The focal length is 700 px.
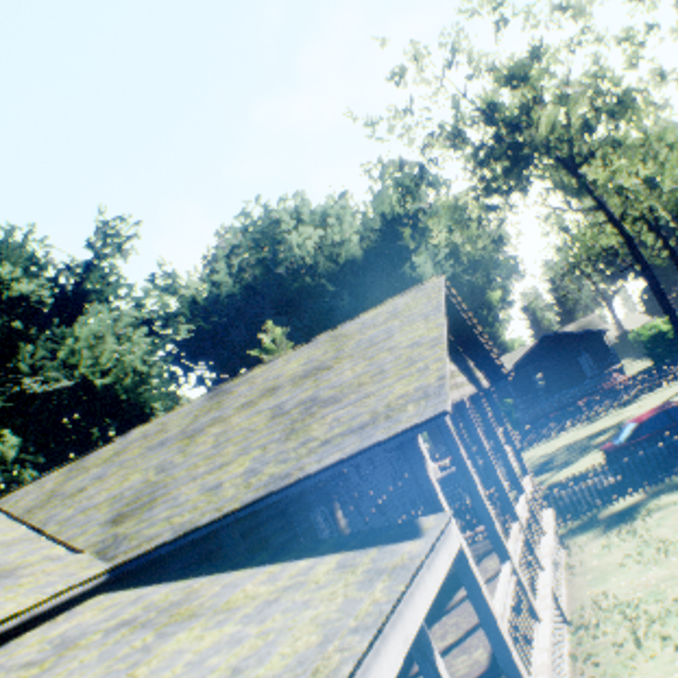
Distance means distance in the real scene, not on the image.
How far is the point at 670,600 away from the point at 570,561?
4.80 m

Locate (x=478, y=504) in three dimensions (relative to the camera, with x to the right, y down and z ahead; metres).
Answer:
(2.10, 2.47, 10.04)

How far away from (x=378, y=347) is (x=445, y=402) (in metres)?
3.43

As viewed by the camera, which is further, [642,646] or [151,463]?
[151,463]

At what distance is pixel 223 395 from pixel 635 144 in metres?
63.0

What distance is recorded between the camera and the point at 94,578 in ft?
26.5

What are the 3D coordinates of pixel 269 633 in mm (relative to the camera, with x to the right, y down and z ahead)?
(-445, 2010, 4775)

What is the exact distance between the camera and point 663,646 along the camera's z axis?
945 centimetres

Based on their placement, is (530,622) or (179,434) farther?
(179,434)

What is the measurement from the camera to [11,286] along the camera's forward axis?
44629mm

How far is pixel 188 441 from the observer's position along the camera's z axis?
11.6 m

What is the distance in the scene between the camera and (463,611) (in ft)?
40.5

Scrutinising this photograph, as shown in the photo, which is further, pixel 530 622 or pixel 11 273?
pixel 11 273

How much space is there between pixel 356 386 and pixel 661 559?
7.86m

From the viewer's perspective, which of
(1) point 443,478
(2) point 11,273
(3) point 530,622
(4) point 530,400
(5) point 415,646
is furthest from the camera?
(4) point 530,400

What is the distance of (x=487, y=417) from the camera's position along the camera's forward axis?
1492 cm

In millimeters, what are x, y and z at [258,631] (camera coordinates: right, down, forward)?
(-531, 2043, 4900)

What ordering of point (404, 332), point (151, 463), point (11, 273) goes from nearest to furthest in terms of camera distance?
point (404, 332) → point (151, 463) → point (11, 273)

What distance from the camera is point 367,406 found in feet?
27.9

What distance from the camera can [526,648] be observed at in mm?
8593

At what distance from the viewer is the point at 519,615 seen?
9129mm

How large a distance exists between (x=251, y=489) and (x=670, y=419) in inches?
645

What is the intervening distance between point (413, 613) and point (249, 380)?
8.54 meters
